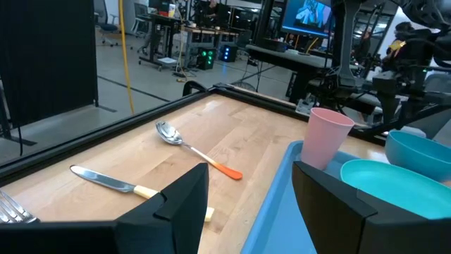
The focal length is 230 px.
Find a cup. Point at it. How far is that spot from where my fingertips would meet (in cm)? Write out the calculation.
Where the fingertips would meet: at (248, 169), depth ≈ 11.0 cm
Cup: at (329, 126), depth ≈ 41.1 cm
Forward = object depth - fingertip depth = 41.1 - 11.0 = 30.1 cm
Right of the fingertips ≈ 17.4 cm
Down from the fingertips ≈ -2.4 cm
Distance = √(forward² + right² + down²) = √(30.1² + 17.4² + (-2.4)²) = 34.9 cm
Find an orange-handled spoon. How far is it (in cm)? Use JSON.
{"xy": [168, 132], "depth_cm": 43.9}
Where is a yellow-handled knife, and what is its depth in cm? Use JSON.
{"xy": [85, 173], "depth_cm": 30.8}
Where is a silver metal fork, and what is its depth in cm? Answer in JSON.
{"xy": [15, 214], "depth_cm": 23.4}
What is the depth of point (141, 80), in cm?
319.1
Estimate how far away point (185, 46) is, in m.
3.79
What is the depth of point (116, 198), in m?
0.29
